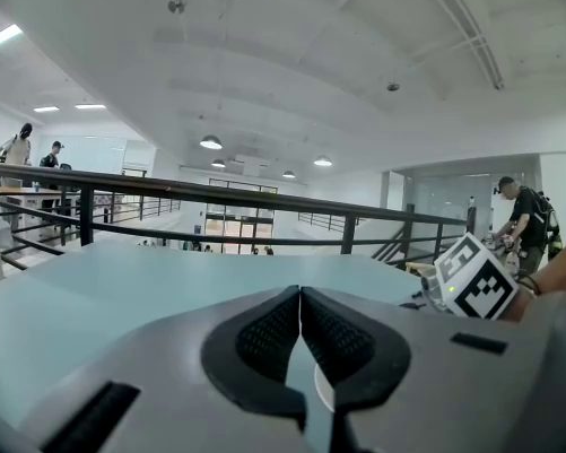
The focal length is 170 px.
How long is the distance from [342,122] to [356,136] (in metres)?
0.810

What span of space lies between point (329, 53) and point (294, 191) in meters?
4.814

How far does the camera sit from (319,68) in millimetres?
2459

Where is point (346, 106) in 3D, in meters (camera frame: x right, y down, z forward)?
(1.593, -3.015, 3.506)

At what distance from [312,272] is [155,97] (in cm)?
499.2

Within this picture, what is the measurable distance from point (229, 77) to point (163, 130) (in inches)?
96.50

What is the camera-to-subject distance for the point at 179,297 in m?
0.349

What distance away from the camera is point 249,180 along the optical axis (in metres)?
6.230

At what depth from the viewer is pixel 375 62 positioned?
196.1 centimetres

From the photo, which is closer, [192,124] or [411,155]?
[411,155]

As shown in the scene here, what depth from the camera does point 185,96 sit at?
3.433m

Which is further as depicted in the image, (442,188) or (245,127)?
(245,127)

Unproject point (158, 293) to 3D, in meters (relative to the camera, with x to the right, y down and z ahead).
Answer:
(-0.283, 0.159, 0.343)

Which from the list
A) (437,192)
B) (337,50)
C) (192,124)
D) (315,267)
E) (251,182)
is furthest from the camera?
(251,182)

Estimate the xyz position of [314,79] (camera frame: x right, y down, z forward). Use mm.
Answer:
(633, -3075, 2768)

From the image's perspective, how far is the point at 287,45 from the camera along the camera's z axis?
1.979 metres

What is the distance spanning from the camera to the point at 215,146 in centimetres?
364.4

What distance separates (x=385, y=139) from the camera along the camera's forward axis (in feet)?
12.231

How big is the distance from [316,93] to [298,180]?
3627 millimetres

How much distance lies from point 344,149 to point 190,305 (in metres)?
6.183

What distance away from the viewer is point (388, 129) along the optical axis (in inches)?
141.63

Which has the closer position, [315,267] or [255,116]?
[315,267]

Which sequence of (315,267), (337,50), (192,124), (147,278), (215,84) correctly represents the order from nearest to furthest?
(147,278) < (315,267) < (337,50) < (215,84) < (192,124)
